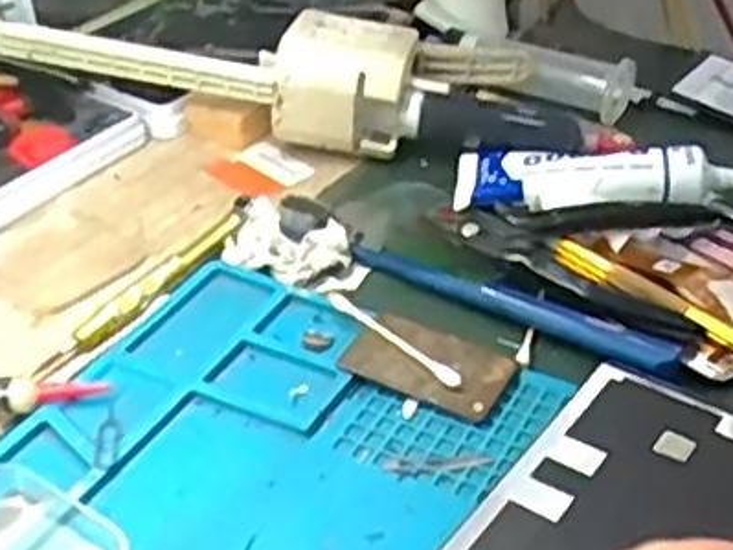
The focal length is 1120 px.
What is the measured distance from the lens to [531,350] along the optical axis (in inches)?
17.15

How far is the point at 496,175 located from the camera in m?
0.514

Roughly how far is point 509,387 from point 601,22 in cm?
34.3

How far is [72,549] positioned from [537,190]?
250 mm

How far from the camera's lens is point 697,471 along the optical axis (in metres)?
0.368

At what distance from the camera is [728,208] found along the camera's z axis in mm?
506

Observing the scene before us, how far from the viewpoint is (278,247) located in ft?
1.598

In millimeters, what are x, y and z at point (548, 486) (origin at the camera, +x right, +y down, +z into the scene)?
(59, 69, 362)

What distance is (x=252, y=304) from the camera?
0.458 meters

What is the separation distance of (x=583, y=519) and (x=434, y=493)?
0.172 ft

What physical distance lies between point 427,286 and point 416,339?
0.141 feet

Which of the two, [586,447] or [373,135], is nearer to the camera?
[586,447]

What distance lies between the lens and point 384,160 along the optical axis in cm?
54.9

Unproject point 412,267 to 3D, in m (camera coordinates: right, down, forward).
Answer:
(0.020, -0.003, 0.475)

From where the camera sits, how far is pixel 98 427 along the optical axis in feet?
1.331

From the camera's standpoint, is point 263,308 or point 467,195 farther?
point 467,195

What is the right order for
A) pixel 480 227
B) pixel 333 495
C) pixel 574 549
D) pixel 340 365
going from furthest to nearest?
pixel 480 227 > pixel 340 365 > pixel 333 495 > pixel 574 549

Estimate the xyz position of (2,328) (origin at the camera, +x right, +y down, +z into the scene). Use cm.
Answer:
(-14.1, 2.1, 46.1)

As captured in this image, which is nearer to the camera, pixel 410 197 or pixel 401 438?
pixel 401 438

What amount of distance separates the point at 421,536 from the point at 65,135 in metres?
0.308

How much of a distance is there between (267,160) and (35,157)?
0.350 feet

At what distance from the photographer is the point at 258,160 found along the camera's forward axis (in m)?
0.567

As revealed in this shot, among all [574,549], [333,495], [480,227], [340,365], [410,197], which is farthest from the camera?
[410,197]
